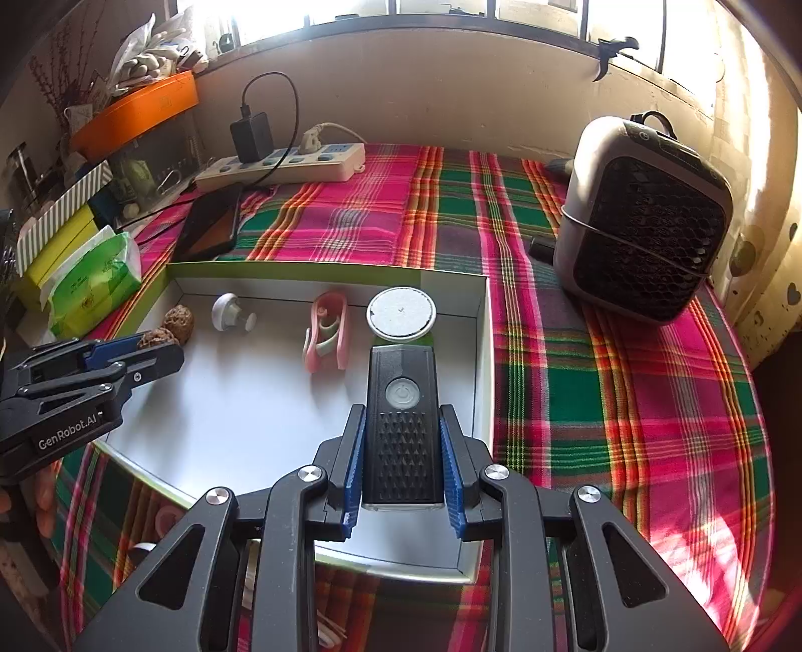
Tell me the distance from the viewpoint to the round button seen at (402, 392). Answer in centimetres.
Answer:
11.3 cm.
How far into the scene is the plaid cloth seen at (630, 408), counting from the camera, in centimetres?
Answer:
14.4 cm.
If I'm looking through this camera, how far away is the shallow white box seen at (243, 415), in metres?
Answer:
0.151 m.
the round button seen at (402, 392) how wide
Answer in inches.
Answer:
0.5 in.
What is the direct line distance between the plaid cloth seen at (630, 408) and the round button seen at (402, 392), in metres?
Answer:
0.144 m.
